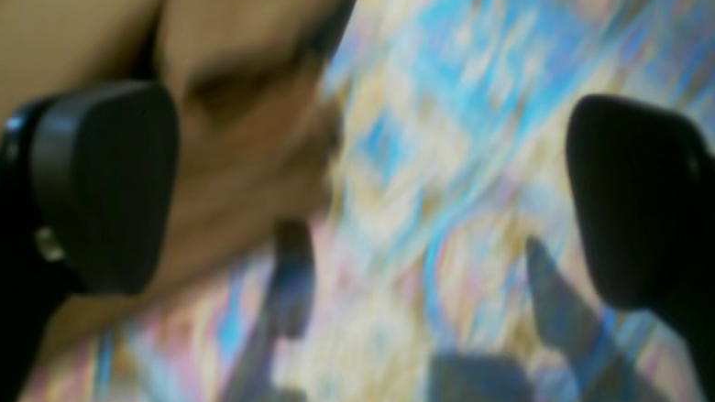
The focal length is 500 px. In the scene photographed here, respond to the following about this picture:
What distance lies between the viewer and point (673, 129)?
6.8 centimetres

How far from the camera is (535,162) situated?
0.243m

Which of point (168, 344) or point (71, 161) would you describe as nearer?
point (71, 161)

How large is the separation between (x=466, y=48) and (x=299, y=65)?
8.7 cm

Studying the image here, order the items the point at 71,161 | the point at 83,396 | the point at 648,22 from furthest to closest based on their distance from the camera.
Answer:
the point at 648,22 > the point at 83,396 > the point at 71,161

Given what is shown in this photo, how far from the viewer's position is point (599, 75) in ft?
0.852

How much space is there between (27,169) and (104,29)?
0.200 m

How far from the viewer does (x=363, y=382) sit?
21.0cm

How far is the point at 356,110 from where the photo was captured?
0.241m

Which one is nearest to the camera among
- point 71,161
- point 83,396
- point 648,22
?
point 71,161

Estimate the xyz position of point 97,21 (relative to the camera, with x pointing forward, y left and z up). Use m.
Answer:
(0.233, 0.123, 0.085)

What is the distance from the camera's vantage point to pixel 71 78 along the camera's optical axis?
22.6cm

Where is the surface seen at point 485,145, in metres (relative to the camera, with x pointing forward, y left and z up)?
(0.243, -0.062, 0.028)

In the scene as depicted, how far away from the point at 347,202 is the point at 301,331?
5.8cm

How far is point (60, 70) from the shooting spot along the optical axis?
225 millimetres

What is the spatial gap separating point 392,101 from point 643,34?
15.1 cm

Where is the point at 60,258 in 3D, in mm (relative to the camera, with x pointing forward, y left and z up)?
(73, 42, -8)

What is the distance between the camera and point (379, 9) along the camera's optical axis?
0.257 metres

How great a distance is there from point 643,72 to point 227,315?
0.243 meters

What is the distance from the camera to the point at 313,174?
22.9cm

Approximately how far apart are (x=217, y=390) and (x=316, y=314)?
47 mm

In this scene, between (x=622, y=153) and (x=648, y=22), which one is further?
(x=648, y=22)

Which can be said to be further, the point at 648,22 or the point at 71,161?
the point at 648,22
